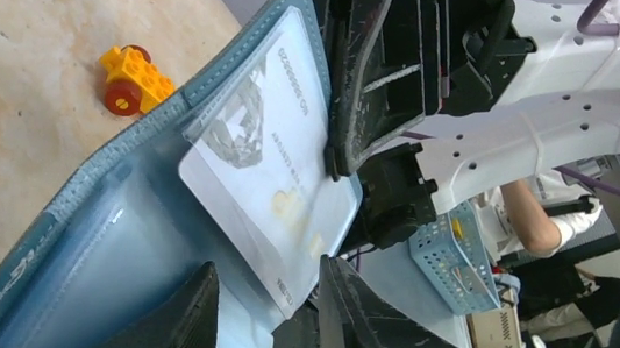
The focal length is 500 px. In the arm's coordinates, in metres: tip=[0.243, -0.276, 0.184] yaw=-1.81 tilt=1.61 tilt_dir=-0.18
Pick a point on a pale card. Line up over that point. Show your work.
Pale card: at (269, 175)
Going straight down, the gripper lands at: (260, 276)
Offset right in the image ≈ -0.015 m
Offset up in the image ≈ 0.020 m
Image right, in the arm's axes = (cos(yaw), sin(yaw)) = (cos(-1.81), sin(-1.81)) = (-0.237, -0.972)
Image up, in the arm's axes = (-sin(yaw), cos(yaw)) = (0.972, -0.237)
Move = offset right × image right + offset up × image up = -0.015 × (-0.237, -0.972) + 0.020 × (0.972, -0.237) = (0.023, 0.010) m
Target = tip + move = (0.243, -0.276) + (0.023, 0.010) = (0.266, -0.266) m
Length of the move = √(0.023² + 0.010²) = 0.025 m
Lined up to begin with (within 0.02 m)? 0.025 ≥ 0.02, so no
